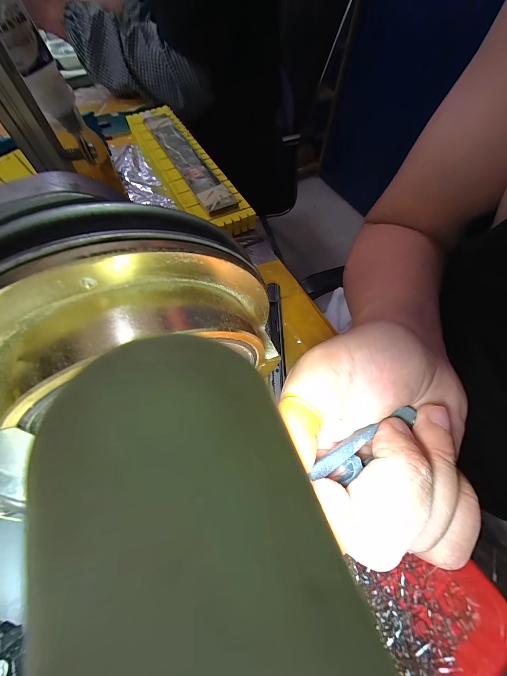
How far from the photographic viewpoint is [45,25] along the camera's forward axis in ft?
1.575

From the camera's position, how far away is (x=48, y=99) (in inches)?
8.98

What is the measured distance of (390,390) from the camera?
10.6 cm

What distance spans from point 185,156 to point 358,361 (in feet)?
1.436

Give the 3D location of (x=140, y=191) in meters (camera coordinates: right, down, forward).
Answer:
(-0.181, -0.234, 0.413)

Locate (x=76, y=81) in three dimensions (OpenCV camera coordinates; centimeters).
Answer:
(-39.3, -57.2, 57.4)

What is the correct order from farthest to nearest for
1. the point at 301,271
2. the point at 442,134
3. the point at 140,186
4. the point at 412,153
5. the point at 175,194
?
the point at 301,271, the point at 140,186, the point at 175,194, the point at 412,153, the point at 442,134

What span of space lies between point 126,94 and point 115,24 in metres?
0.093

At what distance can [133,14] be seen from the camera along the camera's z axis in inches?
25.09

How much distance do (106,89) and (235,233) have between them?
0.488 m

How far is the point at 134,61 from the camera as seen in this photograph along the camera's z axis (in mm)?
486

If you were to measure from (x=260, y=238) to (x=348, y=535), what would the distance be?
13.43 inches

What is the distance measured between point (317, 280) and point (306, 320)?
21.7 cm

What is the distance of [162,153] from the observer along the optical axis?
415 mm

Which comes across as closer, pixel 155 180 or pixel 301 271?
pixel 155 180

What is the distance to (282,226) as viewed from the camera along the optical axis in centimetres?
146.9

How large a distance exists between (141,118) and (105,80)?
0.553 ft

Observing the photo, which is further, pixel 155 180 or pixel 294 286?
pixel 155 180

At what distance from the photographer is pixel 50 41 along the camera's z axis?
1.849 ft

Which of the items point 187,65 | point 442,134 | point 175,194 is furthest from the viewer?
point 187,65

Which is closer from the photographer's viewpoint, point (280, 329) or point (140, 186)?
point (280, 329)

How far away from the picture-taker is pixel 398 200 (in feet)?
0.843

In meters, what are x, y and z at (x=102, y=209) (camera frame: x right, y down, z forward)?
(-0.043, -0.036, 0.073)
